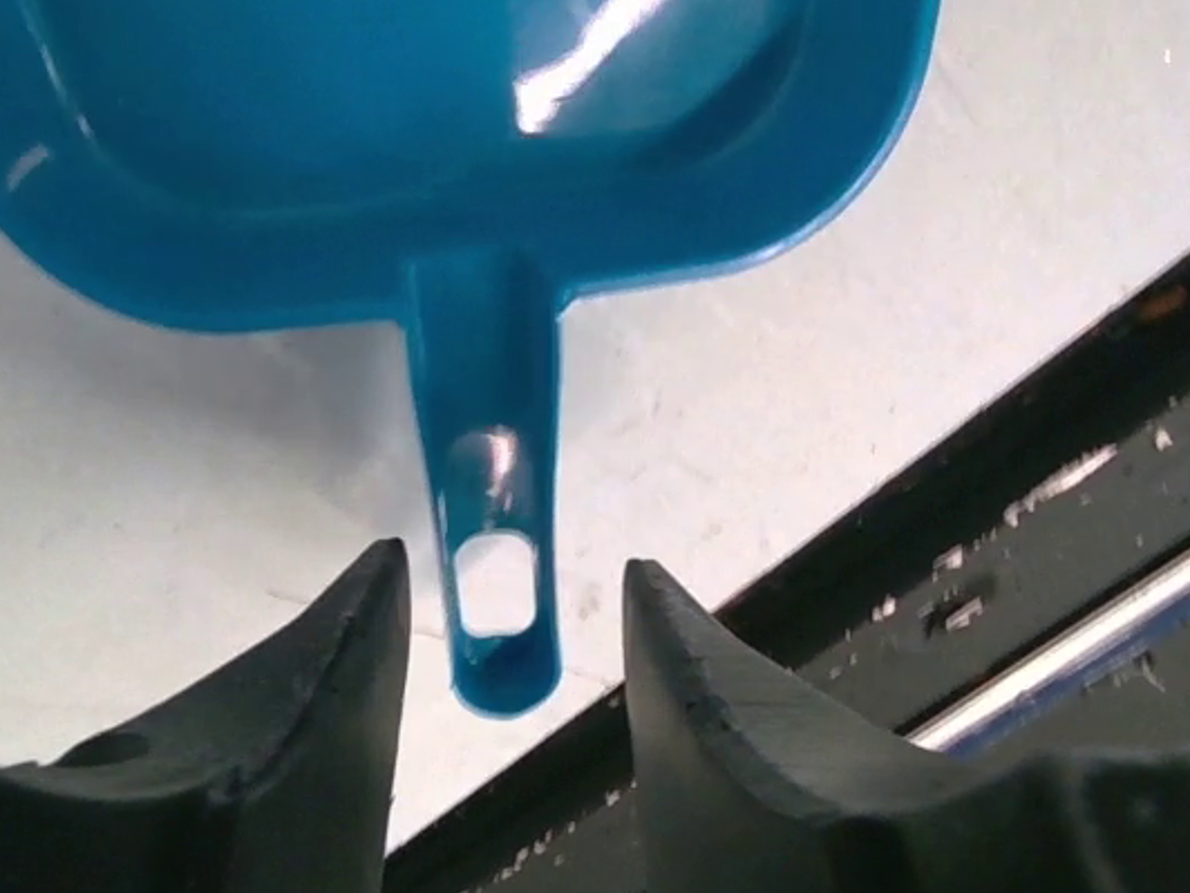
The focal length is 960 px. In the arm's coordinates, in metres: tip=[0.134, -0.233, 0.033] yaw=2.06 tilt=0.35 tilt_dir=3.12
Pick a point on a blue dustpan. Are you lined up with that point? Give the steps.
Blue dustpan: pixel (432, 126)
Spot straight below the gripper: (513, 568)
Offset right in the picture ~ -0.007 m
Offset up in the picture ~ 0.064 m
Picture right, in the arm's axes = (cos(yaw), sin(yaw)) = (cos(2.06), sin(2.06)) = (-0.470, 0.883)
Picture up, in the arm's axes = (-sin(yaw), cos(yaw)) = (-0.883, -0.470)
Move = offset right * picture right + offset up * picture up = -0.007 * (-0.470, 0.883) + 0.064 * (-0.883, -0.470) = (-0.053, -0.036) m
Target = tip + move = (0.134, -0.233) + (-0.053, -0.036) = (0.081, -0.269) m
Distance to move = sqrt((-0.053)**2 + (-0.036)**2) = 0.064 m
Lined up (within 0.02 m)? 0.064 >= 0.02, so no
